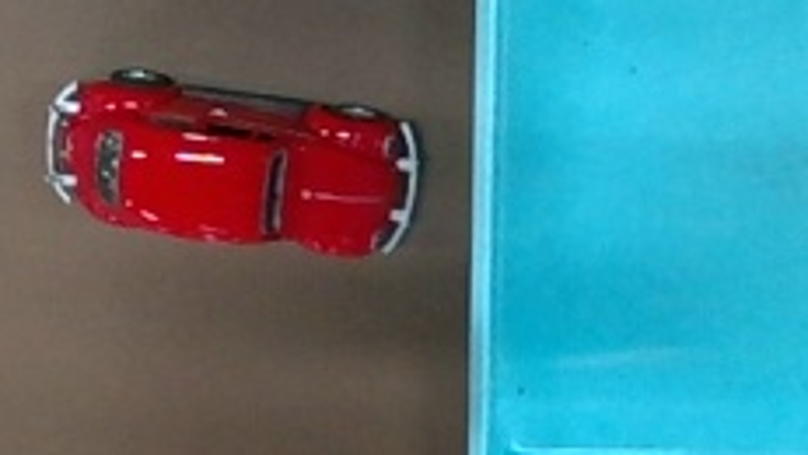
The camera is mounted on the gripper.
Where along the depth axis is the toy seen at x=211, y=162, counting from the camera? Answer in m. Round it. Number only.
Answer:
0.40
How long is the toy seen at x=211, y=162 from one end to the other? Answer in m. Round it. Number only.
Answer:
0.11
